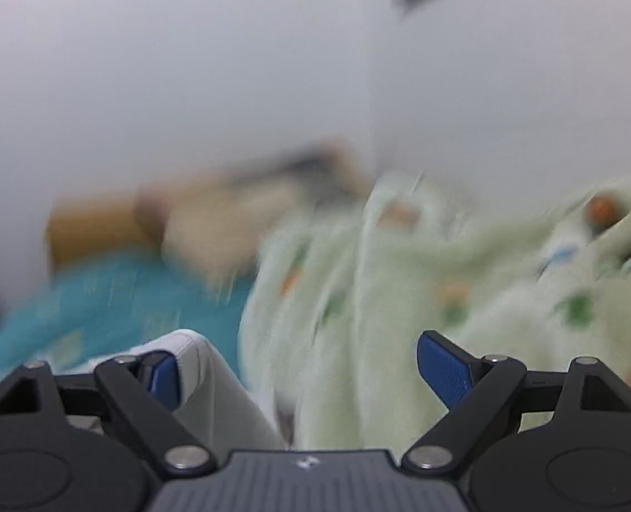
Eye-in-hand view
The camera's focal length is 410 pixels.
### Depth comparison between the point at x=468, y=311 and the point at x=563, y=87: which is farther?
the point at x=563, y=87

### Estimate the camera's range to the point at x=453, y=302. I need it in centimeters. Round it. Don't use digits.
thirty-nine centimetres

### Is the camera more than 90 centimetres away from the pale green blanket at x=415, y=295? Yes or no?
no

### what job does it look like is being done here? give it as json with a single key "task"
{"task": "handling or tidying a blanket on a bed"}

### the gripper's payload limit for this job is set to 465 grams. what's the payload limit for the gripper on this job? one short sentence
the payload limit is 465 grams.

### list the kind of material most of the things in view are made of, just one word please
fabric

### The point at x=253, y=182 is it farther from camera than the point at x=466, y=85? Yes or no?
yes

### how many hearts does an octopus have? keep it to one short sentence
an octopus has three hearts.

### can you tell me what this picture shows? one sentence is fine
a two-jawed gripper is in front of a pale green patterned blanket, with teal bedding and a blurry brown headboard behind it against pale walls.

